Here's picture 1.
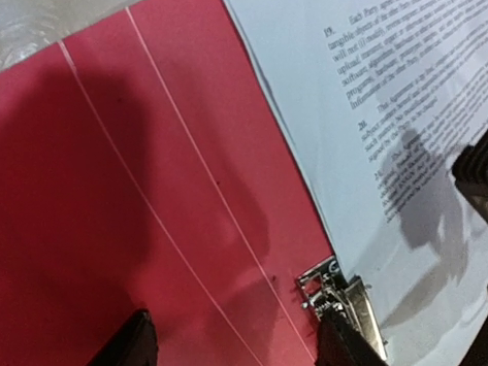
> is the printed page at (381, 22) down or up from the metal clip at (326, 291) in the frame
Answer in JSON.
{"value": "up"}
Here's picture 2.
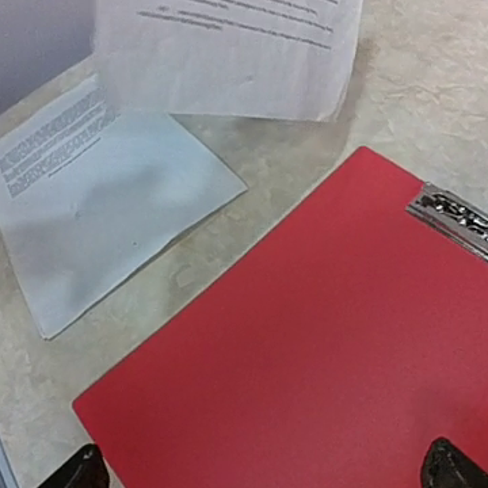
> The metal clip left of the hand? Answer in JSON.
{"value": false}
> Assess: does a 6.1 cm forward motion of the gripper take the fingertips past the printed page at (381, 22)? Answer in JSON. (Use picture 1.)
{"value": false}
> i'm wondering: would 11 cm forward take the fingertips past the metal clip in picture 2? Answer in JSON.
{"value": false}
